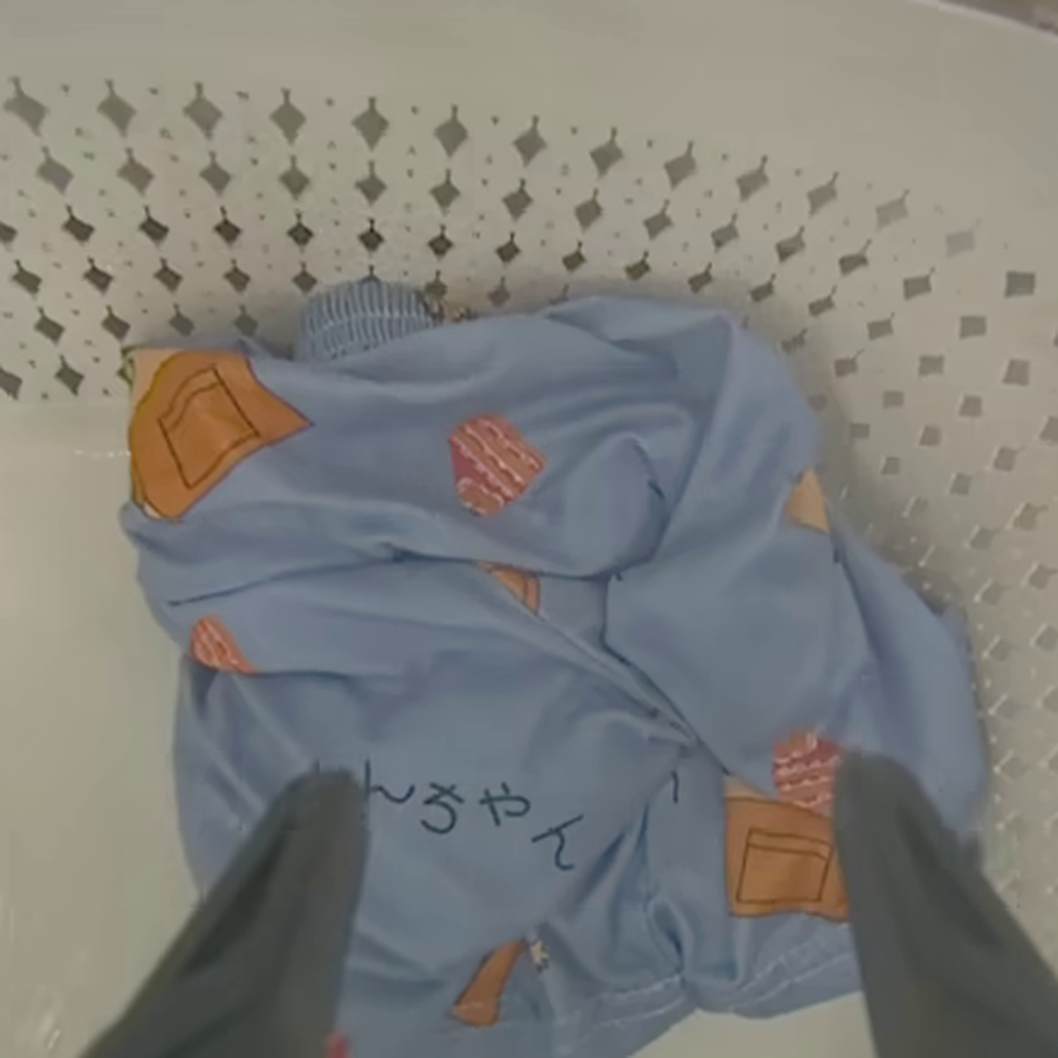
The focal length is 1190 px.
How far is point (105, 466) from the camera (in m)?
0.242
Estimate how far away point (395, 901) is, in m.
0.209
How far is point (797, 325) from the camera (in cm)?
22.6
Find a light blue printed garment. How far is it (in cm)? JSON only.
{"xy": [516, 601], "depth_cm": 22.0}
